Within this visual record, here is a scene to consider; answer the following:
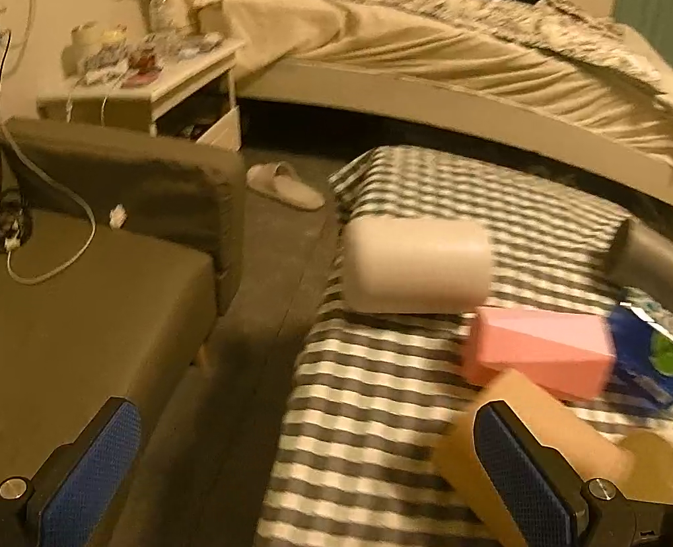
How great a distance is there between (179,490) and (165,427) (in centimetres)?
13.4

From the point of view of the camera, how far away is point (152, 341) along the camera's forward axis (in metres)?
0.517

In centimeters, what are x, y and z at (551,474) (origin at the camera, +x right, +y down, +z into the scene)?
(4.8, 4.3, 7.2)

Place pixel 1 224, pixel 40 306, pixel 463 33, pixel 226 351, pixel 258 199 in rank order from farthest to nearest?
1. pixel 258 199
2. pixel 463 33
3. pixel 226 351
4. pixel 1 224
5. pixel 40 306

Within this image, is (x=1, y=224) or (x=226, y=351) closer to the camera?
(x=1, y=224)

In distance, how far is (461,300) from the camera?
0.279 metres

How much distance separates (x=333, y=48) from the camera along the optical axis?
1098mm

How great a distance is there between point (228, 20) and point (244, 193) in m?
0.829

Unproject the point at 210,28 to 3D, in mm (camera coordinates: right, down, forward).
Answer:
(-397, -810, 1115)

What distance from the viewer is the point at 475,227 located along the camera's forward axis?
11.06 inches

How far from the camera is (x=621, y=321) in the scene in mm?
249

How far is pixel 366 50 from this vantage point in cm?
108.3

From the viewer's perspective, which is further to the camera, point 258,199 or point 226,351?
point 258,199

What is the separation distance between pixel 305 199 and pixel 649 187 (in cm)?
118.8

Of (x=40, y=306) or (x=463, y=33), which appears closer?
(x=40, y=306)

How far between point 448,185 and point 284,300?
0.605 meters

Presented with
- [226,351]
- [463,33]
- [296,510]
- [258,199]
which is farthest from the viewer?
[258,199]

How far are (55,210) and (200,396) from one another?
19.24 inches

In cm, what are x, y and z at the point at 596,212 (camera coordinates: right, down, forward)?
(34.2, -8.2, 45.1)

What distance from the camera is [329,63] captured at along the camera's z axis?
1.128 metres

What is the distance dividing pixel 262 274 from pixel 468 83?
2.682ft

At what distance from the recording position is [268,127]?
150.2 cm

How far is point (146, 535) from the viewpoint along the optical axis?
559 millimetres
